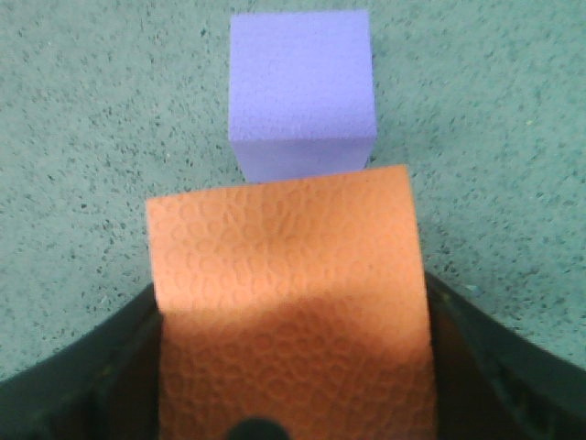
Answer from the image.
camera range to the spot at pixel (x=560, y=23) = 26 centimetres
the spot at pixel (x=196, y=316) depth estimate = 9 centimetres
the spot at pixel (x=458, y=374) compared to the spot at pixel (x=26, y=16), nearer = The spot at pixel (x=458, y=374)
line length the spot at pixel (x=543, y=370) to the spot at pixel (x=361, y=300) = 4 centimetres
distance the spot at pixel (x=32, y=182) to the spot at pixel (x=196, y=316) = 19 centimetres
